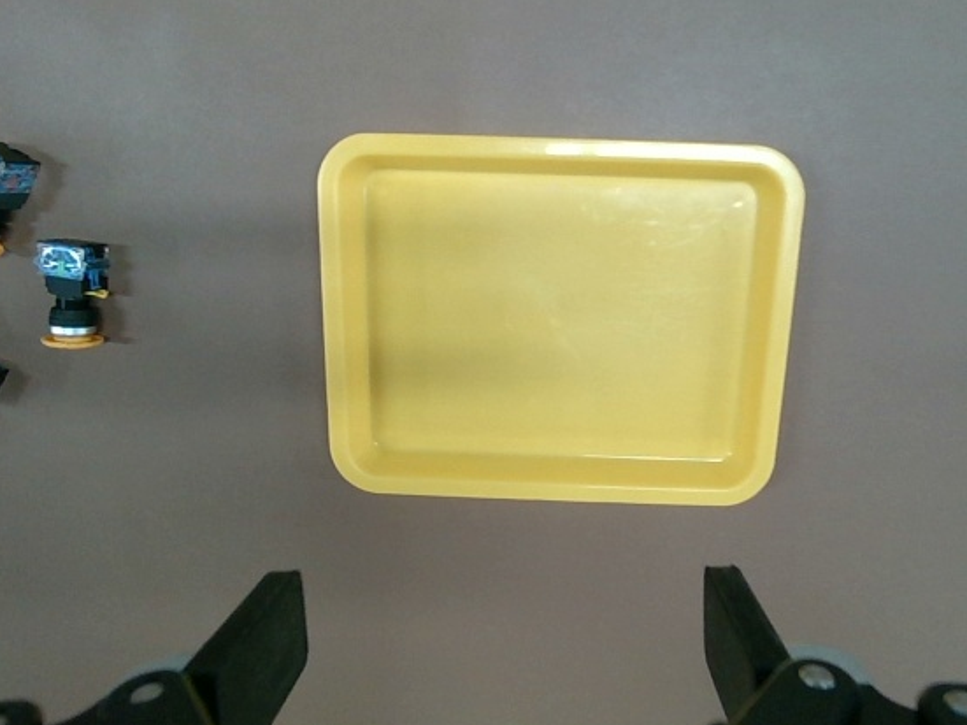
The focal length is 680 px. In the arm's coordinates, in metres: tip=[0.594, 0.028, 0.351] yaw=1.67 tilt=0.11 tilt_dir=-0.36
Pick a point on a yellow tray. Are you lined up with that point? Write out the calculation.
Yellow tray: pixel (558, 313)
Going straight down, the gripper lands at: (554, 310)
Offset right in the picture ≈ 0.004 m
Offset up in the picture ≈ -0.001 m
Picture right, in the arm's axes = (cos(yaw), sin(yaw)) = (cos(1.67), sin(1.67)) = (-0.099, 0.995)
Picture up, in the arm's axes = (-sin(yaw), cos(yaw)) = (-0.995, -0.099)
Move = offset right × picture right + offset up × picture up = 0.004 × (-0.099, 0.995) + (-0.001) × (-0.995, -0.099) = (0.001, 0.004) m
Target = tip + move = (0.594, 0.028) + (0.001, 0.004) = (0.595, 0.032) m
Length of the move = √(0.001² + 0.004²) = 0.004 m
Lined up (within 0.02 m)? 0.004 < 0.02, so yes
